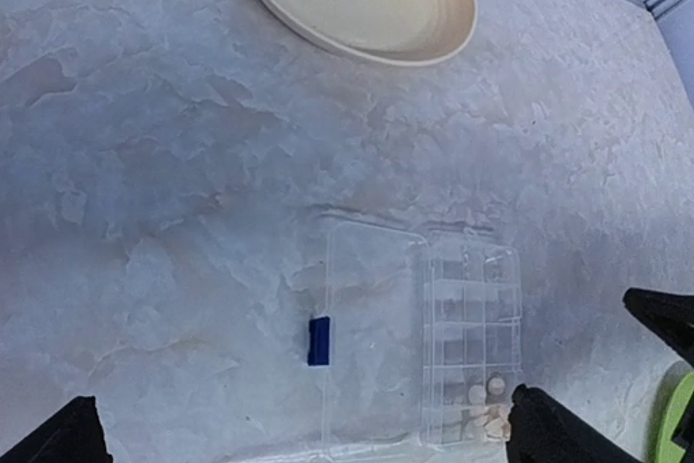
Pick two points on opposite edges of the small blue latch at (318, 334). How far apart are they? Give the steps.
Physical span ~ 2.7 cm
Edges: (318, 367), (319, 316)
Span in pixels = sqrt((319 - 318)**2 + (367 - 316)**2) = 51 px
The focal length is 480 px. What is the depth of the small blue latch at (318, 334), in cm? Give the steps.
Depth = focal length * physical span / span in pixels = 480 * 2.7 / 51 = 25.4 cm
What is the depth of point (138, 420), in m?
0.206
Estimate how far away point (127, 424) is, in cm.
20.4
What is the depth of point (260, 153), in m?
0.274
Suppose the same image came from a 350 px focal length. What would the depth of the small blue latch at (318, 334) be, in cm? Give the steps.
Depth = focal length * physical span / span in pixels = 350 * 2.7 / 51 = 18.5 cm
